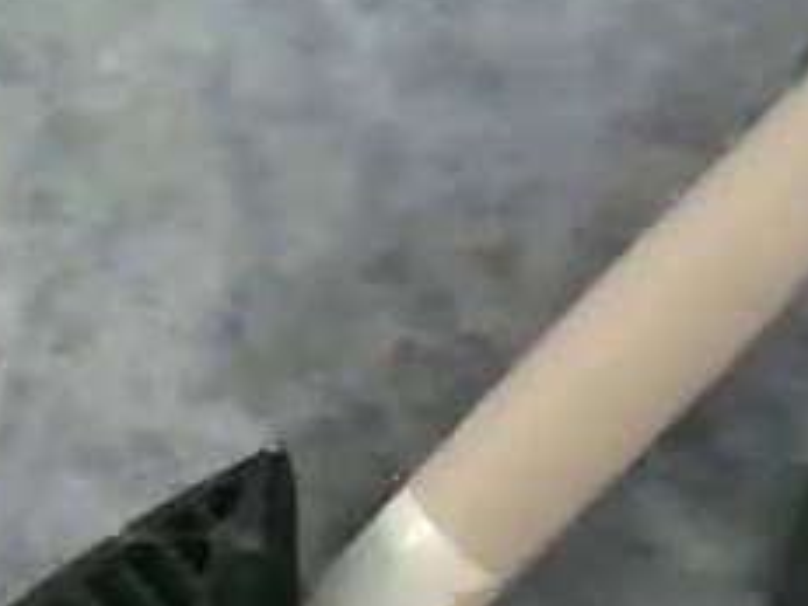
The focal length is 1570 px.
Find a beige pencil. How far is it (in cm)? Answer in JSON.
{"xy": [753, 239], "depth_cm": 14.7}
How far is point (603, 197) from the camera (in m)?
0.165
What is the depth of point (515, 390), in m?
0.151
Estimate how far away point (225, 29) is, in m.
0.170
